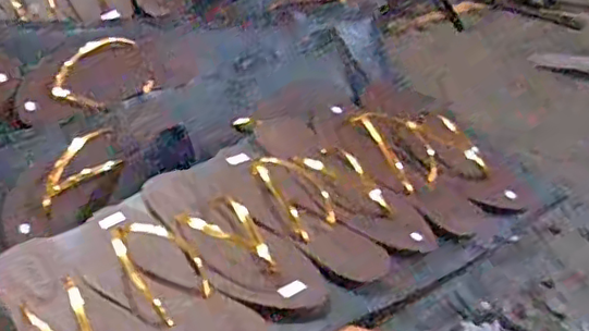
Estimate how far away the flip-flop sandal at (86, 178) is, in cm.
81.2
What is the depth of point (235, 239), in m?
0.628
